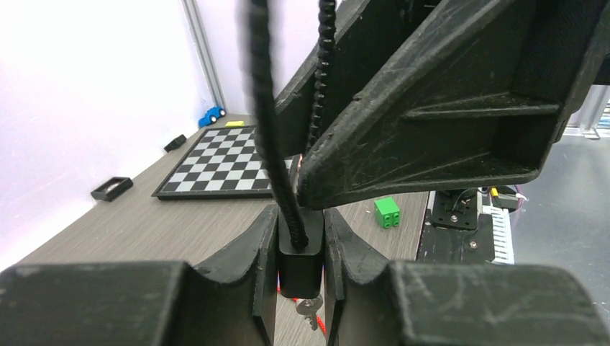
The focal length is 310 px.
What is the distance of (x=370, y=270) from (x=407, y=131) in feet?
0.13

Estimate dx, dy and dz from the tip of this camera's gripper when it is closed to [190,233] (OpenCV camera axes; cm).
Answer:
(-21.6, 9.6, 44.5)

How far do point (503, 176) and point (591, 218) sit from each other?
55.2 centimetres

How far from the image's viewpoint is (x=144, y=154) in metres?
0.86

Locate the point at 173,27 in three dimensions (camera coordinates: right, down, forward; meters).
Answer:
(-0.381, -0.423, 0.890)

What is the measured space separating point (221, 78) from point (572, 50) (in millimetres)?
1055

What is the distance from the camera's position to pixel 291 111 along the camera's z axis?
0.11 meters

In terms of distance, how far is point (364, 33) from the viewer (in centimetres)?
11.2

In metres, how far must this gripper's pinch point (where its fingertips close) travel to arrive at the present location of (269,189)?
0.50

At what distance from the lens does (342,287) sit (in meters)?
0.07

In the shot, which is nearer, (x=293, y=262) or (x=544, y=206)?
(x=293, y=262)

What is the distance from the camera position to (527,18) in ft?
0.28

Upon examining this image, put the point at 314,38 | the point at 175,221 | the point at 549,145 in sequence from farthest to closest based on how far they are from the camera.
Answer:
the point at 314,38, the point at 175,221, the point at 549,145

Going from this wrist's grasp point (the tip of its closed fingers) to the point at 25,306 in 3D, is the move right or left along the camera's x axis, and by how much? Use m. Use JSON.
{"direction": "left", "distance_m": 0.025}

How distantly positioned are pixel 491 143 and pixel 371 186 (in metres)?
0.05

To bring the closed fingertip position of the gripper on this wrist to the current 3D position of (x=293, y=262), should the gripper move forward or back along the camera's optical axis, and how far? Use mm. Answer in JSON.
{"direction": "back", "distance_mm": 35}

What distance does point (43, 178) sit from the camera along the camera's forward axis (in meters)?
0.65

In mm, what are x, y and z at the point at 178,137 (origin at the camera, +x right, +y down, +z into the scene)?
(-371, -107, 910)

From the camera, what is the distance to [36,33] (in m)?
0.61

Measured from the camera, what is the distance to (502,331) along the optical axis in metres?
0.03

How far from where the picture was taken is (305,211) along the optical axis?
12.6 centimetres

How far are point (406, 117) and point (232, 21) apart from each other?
0.96 meters

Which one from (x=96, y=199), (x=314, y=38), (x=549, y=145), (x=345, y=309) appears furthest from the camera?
(x=314, y=38)

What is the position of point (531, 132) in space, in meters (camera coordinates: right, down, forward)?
(0.072, -0.013, 0.098)

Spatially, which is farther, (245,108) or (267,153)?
(245,108)

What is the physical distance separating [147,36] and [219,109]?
29.5cm

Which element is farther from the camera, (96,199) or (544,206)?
(96,199)
